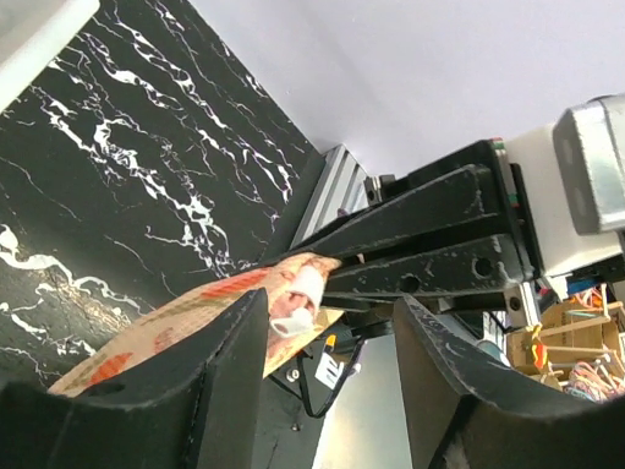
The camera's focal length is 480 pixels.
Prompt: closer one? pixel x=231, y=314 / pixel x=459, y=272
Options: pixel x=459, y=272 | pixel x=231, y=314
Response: pixel x=231, y=314

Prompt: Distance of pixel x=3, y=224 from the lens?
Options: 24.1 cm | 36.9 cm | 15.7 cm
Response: 36.9 cm

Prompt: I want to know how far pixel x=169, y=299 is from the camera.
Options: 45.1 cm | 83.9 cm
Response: 45.1 cm

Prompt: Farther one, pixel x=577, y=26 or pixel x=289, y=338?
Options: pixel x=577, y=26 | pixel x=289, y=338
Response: pixel x=577, y=26

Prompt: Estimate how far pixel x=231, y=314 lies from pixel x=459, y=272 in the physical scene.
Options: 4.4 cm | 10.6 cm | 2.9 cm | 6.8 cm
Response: 10.6 cm

